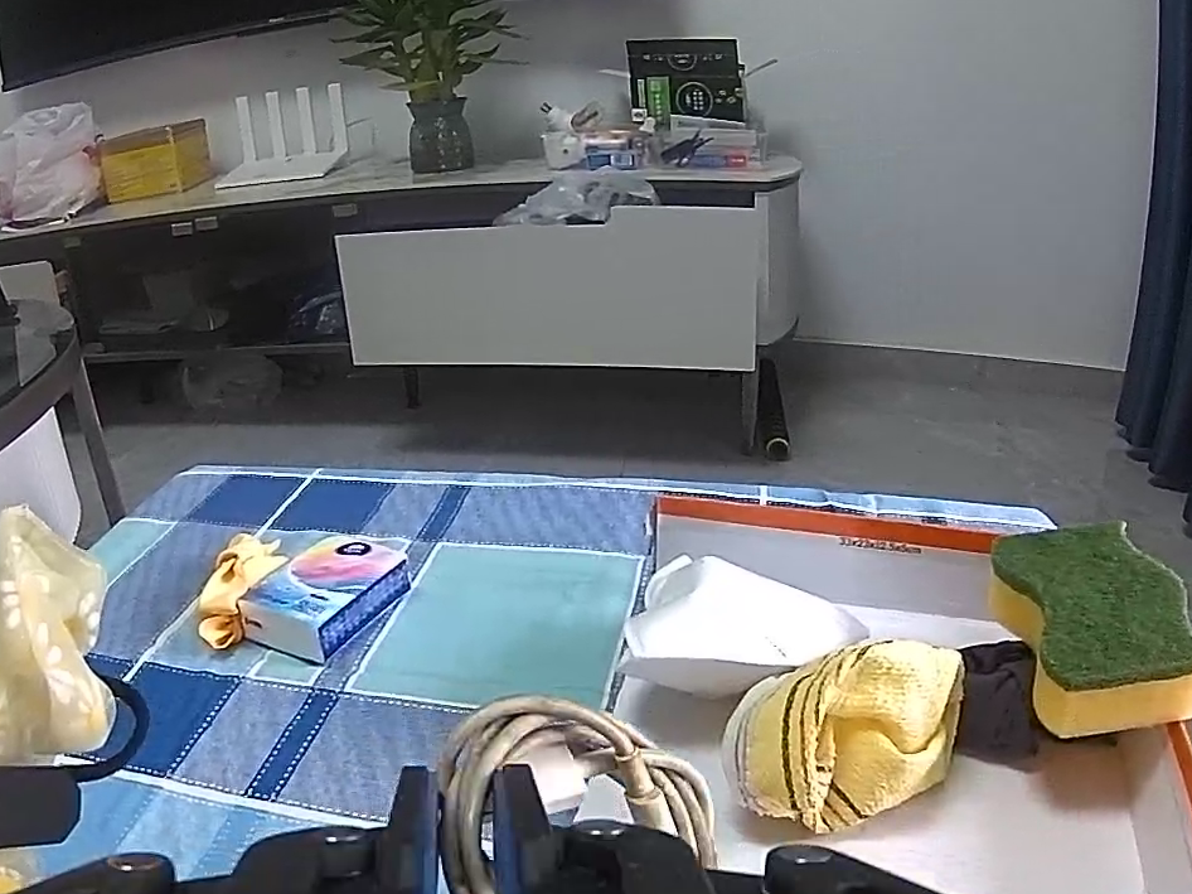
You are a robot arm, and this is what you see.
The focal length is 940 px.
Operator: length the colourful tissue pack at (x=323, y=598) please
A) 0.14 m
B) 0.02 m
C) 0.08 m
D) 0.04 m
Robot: C
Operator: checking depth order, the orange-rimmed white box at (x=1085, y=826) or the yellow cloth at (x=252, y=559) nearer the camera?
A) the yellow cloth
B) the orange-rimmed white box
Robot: B
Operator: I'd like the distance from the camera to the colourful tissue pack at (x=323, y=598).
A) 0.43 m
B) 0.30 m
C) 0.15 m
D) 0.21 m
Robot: A
